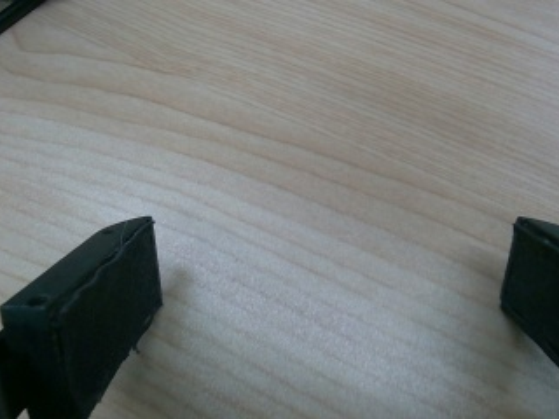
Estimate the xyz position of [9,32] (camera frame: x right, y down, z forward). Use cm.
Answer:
(-10.3, -6.8, 15.0)

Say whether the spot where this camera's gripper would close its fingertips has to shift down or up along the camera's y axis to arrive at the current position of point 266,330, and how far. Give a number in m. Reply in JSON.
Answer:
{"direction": "down", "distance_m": 0.023}

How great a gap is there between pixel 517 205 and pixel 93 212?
0.12 meters

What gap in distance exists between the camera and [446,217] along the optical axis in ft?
0.35

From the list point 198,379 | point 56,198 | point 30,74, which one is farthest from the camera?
point 30,74

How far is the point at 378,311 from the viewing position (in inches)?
3.71

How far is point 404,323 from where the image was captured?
93 mm

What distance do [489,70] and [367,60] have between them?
4.3cm

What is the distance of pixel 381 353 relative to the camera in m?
0.09

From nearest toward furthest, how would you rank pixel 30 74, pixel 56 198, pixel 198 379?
1. pixel 198 379
2. pixel 56 198
3. pixel 30 74

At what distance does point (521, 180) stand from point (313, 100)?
0.227 feet

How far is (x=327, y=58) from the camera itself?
13.6 centimetres

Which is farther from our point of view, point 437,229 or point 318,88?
point 318,88

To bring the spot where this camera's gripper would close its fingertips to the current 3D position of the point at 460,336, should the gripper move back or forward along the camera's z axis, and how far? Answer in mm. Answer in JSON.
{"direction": "back", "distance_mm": 21}

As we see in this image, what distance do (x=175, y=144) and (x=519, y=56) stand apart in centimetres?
12.6

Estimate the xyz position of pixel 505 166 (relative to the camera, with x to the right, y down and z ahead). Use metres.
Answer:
(0.069, -0.013, 0.112)

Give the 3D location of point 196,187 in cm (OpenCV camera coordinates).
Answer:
(-2.4, -0.6, 11.3)

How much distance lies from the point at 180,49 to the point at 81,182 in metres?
0.06

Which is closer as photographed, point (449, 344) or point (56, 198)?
point (449, 344)

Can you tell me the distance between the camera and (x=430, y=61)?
134mm

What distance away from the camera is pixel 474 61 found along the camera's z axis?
0.13m

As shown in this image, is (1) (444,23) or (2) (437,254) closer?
(2) (437,254)

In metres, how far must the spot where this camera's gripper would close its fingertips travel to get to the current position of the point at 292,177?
0.02

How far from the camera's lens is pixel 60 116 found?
12.8 centimetres

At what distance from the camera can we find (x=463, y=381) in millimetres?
86

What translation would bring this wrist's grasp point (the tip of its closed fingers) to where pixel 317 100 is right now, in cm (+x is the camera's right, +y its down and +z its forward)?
(-0.2, -4.3, 1.5)
